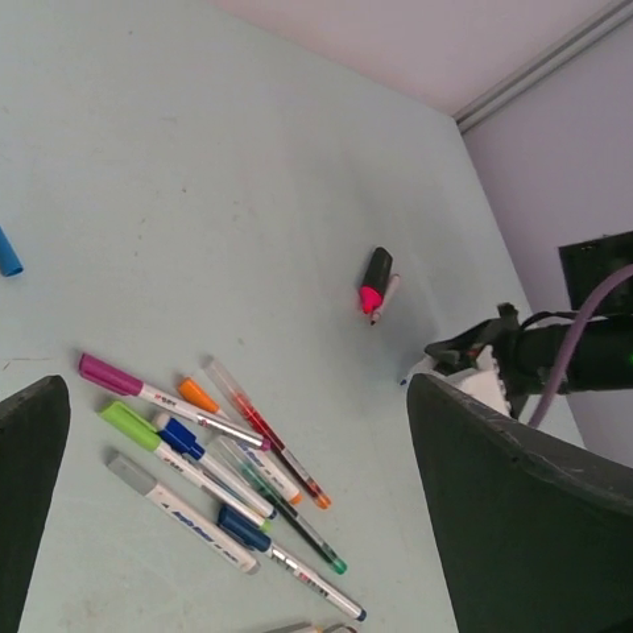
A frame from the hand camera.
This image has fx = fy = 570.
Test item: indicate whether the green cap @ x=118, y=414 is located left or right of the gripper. left
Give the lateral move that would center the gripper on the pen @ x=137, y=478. left 6 centimetres
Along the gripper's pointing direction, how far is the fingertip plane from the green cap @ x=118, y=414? 9 centimetres
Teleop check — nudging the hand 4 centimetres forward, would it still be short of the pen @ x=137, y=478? yep
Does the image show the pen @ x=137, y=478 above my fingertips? nope
